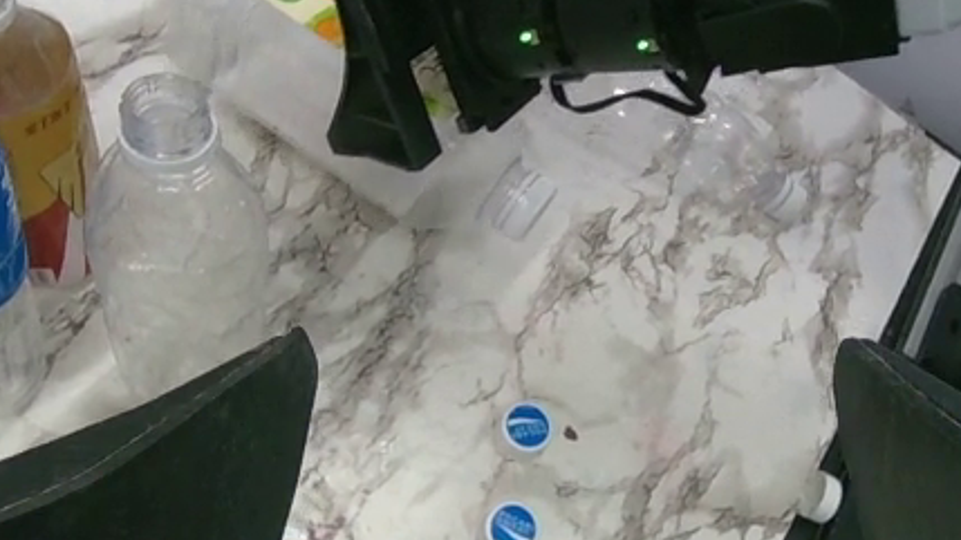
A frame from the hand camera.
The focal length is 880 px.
Does the white cap at 820,496 miss out on being the more distant of it and the small plain bottle at 180,254 from the lens? No.
In image coordinates where x increases rightward, what sign, negative or positive, does the horizontal displacement from the white cap at 820,496 to the small plain bottle at 180,254 have? Negative.
If the small plain bottle at 180,254 should be pushed away from the white cap at 820,496, do the fingers go on its left or right side in the camera image? Right.
With y measured upward from the image's bottom edge, which of the white cap at 820,496 or the small plain bottle at 180,254 comes first when sorting by y ascending? The white cap.
